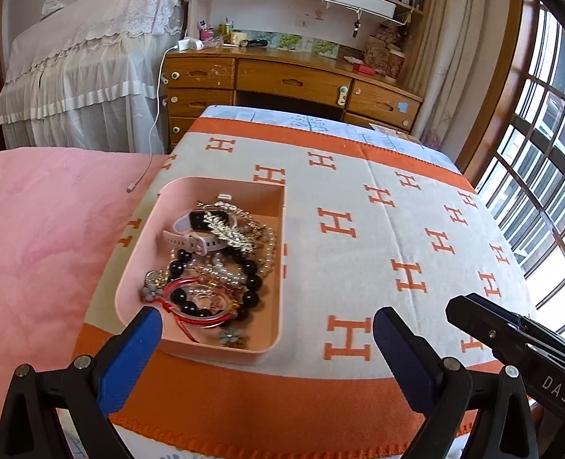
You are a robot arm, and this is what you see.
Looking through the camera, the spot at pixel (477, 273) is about 11.7 in away.
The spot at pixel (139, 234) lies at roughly 9.9 in from the camera.
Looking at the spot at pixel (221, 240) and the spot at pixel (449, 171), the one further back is the spot at pixel (449, 171).
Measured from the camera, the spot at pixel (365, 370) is 7.5 in away.
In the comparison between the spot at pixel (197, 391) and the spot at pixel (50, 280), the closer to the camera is the spot at pixel (197, 391).
